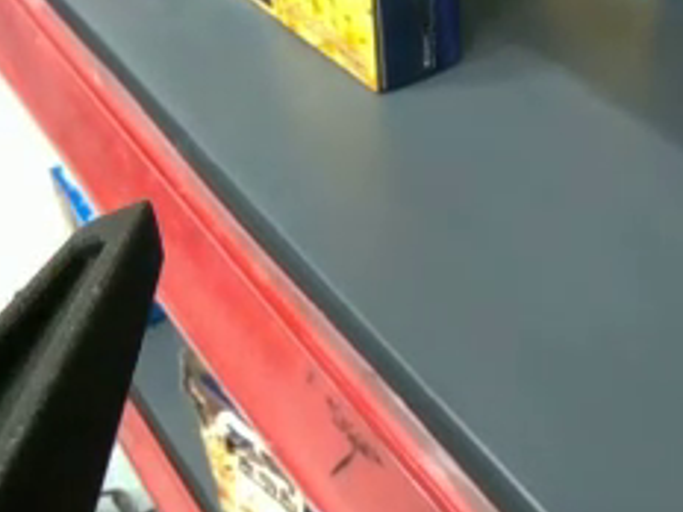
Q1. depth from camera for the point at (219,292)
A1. Depth: 277 millimetres.

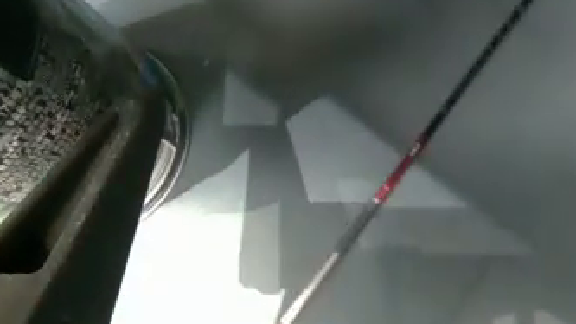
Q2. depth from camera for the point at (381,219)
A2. Depth: 196 millimetres.

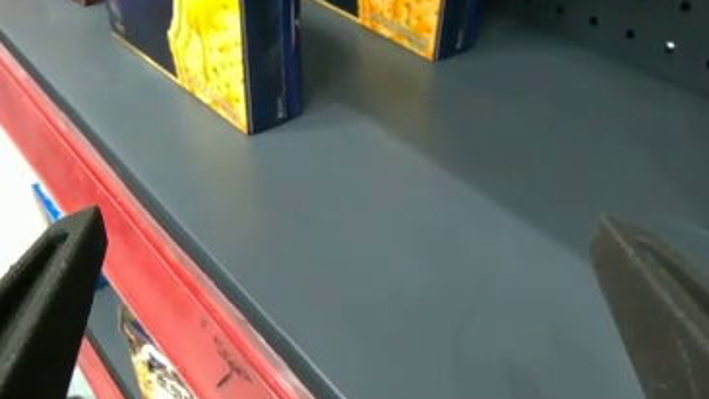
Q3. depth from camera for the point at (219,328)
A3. Depth: 224 millimetres.

